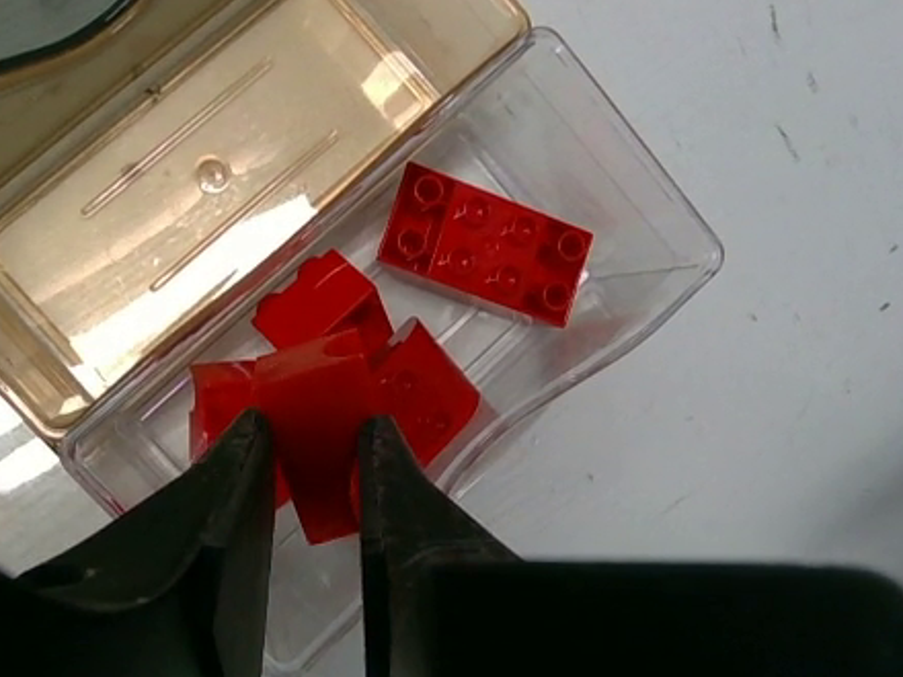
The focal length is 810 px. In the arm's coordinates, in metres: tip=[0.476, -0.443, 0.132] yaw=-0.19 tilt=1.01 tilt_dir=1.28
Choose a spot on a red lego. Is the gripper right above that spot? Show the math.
Red lego: at (325, 458)
Where the gripper would land: (318, 430)
Error right in the image ≈ 0.001 m
Error up in the image ≈ -0.006 m
Image right, in the arm's axes = (cos(yaw), sin(yaw)) = (cos(-0.19), sin(-0.19)) = (0.982, -0.189)
Image up, in the arm's axes = (-sin(yaw), cos(yaw)) = (0.189, 0.982)
Move = error right · image right + error up · image up = 0.001 · (0.982, -0.189) + (-0.006) · (0.189, 0.982) = (0.000, -0.006) m
Target = tip + move = (0.476, -0.443) + (0.000, -0.006) = (0.476, -0.449) m
Distance to move = √(0.000² + (-0.006)²) = 0.006 m
Lined up (within 0.02 m)? 0.006 < 0.02, so yes
